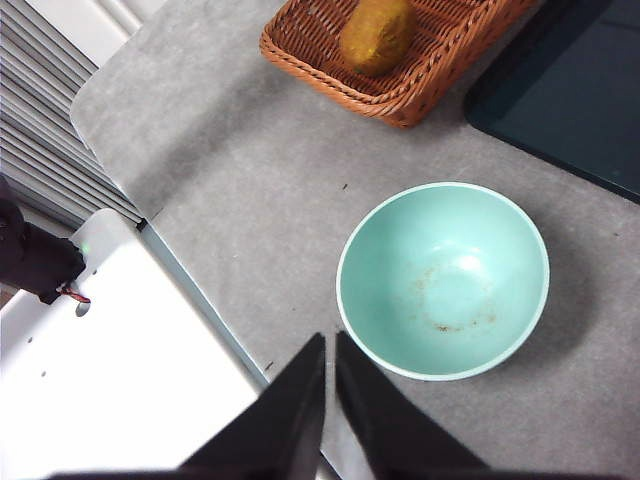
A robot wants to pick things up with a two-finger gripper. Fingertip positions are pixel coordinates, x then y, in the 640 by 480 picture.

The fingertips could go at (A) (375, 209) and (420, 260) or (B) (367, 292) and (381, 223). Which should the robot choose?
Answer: A

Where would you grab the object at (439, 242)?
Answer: [[491, 280], [528, 203]]

